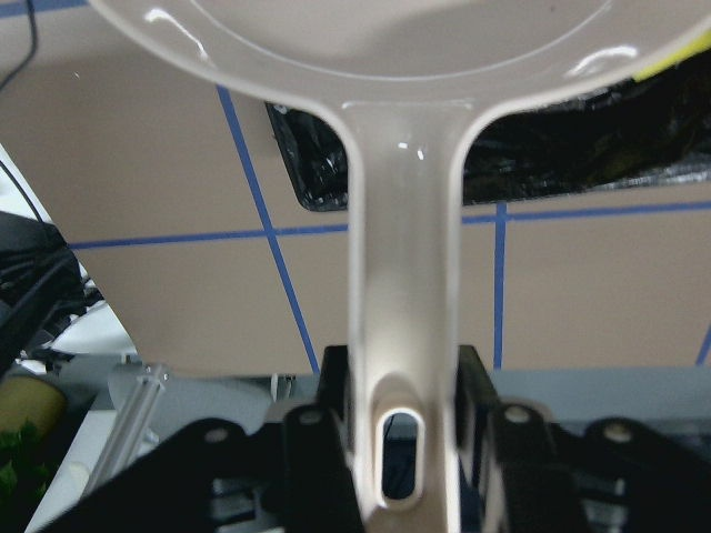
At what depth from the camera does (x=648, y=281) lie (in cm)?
52.2

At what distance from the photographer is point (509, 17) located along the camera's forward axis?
179 mm

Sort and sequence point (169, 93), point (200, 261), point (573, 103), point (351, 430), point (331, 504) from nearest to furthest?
point (331, 504) → point (351, 430) → point (573, 103) → point (169, 93) → point (200, 261)

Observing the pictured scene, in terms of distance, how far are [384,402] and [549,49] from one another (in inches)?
5.15

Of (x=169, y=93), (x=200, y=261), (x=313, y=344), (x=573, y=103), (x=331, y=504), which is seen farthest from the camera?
(x=313, y=344)

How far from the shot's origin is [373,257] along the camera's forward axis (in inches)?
5.71

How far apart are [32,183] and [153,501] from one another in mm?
522

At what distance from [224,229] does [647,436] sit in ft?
1.53

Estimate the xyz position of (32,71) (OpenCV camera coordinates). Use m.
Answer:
(-0.277, -0.164, 0.432)

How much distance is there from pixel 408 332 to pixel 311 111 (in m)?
0.07

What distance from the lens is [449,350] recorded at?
0.468 feet

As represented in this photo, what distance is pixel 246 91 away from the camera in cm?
15.4

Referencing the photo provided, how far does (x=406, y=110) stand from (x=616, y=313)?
49.1 cm

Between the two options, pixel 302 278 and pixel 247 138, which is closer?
pixel 247 138

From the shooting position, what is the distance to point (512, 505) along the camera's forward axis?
0.08 m

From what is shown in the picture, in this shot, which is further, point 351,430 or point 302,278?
point 302,278

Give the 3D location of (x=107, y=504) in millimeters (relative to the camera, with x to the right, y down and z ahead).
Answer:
(-41, 39, 83)

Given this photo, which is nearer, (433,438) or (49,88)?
(433,438)

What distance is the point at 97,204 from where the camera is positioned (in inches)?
20.17

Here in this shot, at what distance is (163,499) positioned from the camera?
8.5 centimetres

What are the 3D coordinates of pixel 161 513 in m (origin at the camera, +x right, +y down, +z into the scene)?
(-0.032, 0.040, 0.083)

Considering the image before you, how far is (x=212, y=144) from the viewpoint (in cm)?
46.2

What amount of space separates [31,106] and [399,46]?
41.3cm
